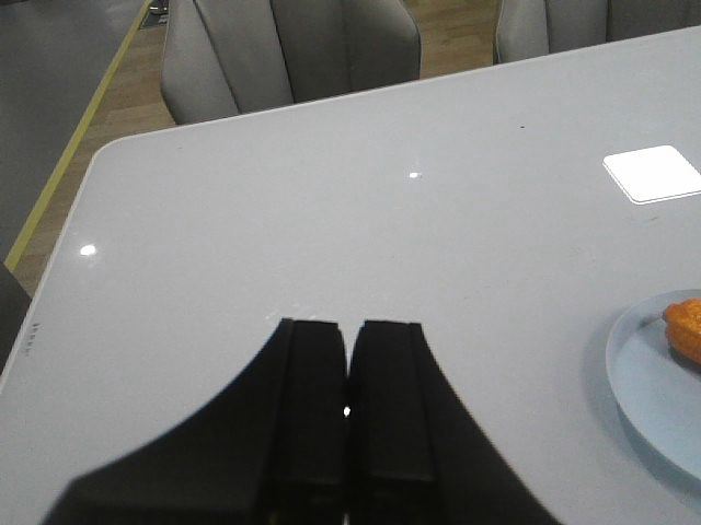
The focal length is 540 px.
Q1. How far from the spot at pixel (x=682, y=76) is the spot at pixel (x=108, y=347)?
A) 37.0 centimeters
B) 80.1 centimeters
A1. B

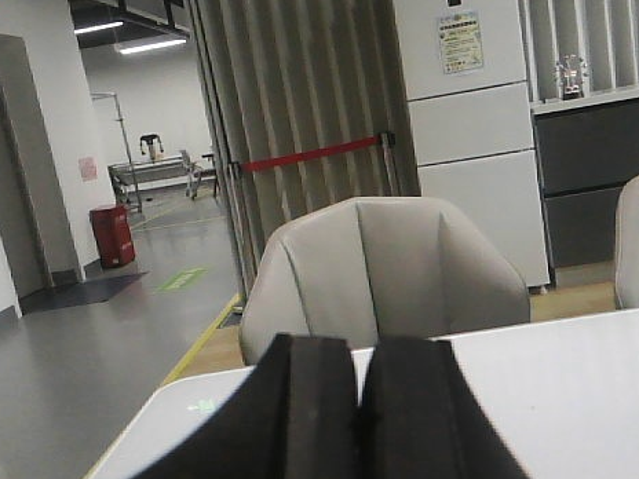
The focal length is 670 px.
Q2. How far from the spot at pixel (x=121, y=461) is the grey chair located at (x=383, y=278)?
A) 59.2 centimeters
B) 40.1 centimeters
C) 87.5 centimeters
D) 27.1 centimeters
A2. A

